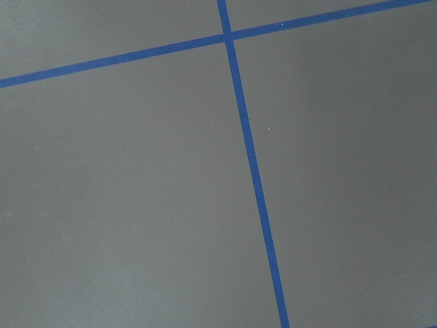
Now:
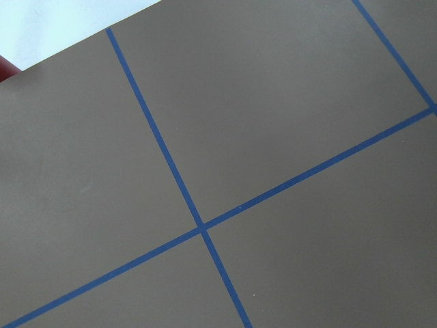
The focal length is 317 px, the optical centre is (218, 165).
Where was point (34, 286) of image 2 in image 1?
[3, 51]
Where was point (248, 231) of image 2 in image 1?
[282, 56]
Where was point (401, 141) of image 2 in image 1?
out of view
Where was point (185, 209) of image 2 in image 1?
[213, 7]
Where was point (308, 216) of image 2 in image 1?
[359, 57]
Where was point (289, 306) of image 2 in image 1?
[304, 151]
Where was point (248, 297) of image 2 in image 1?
[261, 130]
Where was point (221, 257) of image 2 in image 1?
[242, 78]
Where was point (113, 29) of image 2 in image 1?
out of view
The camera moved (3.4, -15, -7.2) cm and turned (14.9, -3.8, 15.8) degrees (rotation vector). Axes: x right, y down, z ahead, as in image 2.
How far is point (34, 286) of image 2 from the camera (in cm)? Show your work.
Match in image 1: (3, 51)
Lens distortion: small
Without the rotation = (3, 51) rotated by (-14.9, 3.8, -15.8) degrees = (29, 194)
Parallax in y = 194 - 286 = -92 px
Pixels from centre = 194 - 165 = 29 px
Depth = (focal length * move down - pixels from centre * move ahead) / parallax = (317 * (-15) - 29 * (-7.2)) / (-92) = (-4755 - (-208.8)) / (-92) = -4546.2 / (-92) = 49.4 cm
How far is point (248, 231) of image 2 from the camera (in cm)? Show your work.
Match in image 1: (282, 56)
Lens distortion: small
Without the rotation = (282, 56) rotated by (-14.9, 3.8, -15.8) degrees = (280, 125)
Parallax in y = 125 - 231 = -106 px
Pixels from centre = 125 - 165 = -40 px
Depth = (focal length * move down - pixels from centre * move ahead) / parallax = (317 * (-15) - (-40) * (-7.2)) / (-106) = (-4755 - 288) / (-106) = -5043 / (-106) = 47.6 cm
